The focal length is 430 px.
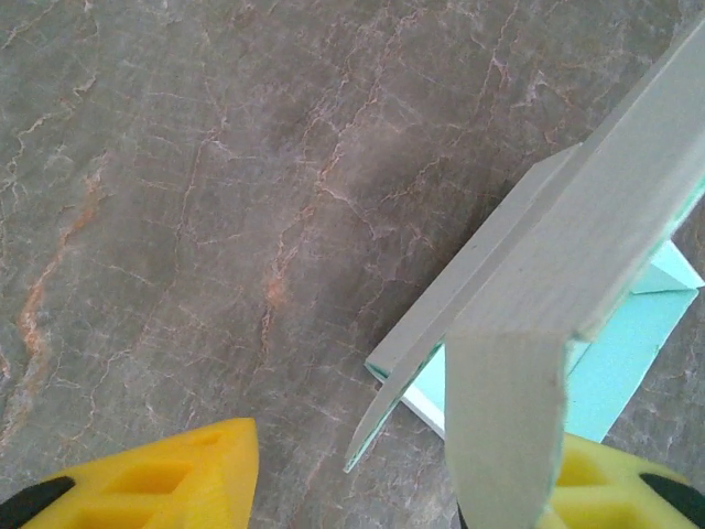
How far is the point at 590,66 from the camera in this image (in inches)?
11.20

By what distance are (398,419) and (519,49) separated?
0.785 feet

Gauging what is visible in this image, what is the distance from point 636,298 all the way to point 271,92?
23.0 cm

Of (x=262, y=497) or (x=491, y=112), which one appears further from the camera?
(x=491, y=112)

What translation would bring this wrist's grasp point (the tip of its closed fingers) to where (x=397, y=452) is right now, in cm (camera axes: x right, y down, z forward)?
(2.5, 6.3, 13.2)

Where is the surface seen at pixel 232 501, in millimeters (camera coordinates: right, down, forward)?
(-20, 40, 74)

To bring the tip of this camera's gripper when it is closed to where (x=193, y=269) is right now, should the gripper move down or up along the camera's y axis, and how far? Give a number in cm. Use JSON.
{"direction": "up", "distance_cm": 3.3}

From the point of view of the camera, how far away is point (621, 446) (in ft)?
0.83

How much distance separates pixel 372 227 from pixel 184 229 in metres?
0.10

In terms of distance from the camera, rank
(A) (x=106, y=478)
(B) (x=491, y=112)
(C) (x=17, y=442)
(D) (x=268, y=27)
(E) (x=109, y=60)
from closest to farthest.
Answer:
(A) (x=106, y=478)
(C) (x=17, y=442)
(E) (x=109, y=60)
(D) (x=268, y=27)
(B) (x=491, y=112)

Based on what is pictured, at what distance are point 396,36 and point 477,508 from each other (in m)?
0.26

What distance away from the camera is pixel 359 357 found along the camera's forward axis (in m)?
0.23

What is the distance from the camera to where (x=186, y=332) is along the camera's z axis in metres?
0.21

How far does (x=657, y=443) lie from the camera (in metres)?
0.26

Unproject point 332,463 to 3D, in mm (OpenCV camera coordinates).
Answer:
(-8, 100, 218)

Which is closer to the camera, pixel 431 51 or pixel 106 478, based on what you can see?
pixel 106 478

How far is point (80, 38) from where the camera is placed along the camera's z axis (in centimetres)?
22.1

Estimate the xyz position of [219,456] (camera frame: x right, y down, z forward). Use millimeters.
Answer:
(-21, 31, 70)

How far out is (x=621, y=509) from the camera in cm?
5.7

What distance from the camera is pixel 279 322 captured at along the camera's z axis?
22.2 centimetres

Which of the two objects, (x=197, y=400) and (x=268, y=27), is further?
(x=268, y=27)

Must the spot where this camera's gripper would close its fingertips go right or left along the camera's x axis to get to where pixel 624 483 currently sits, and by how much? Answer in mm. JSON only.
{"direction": "right", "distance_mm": 37}

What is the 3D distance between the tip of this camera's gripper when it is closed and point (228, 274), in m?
0.14

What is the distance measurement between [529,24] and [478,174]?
11.2 cm

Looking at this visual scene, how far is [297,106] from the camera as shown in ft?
0.79

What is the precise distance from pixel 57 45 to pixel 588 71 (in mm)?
314

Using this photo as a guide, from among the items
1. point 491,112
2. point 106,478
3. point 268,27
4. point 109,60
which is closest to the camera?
point 106,478
